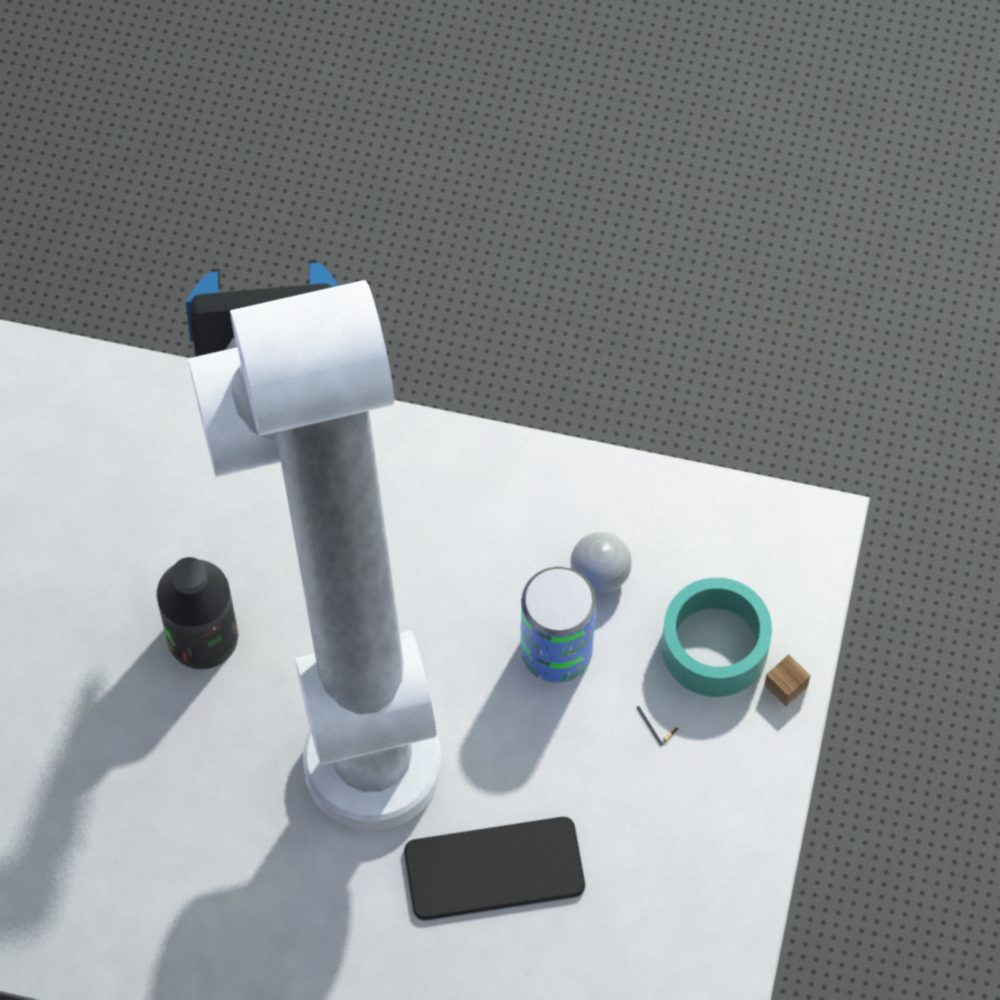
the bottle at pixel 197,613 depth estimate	2.9 m
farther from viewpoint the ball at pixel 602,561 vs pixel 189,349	Pixel 189,349
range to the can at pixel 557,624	2.9 m
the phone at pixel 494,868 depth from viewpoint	2.9 m
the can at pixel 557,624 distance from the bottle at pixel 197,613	0.3 m
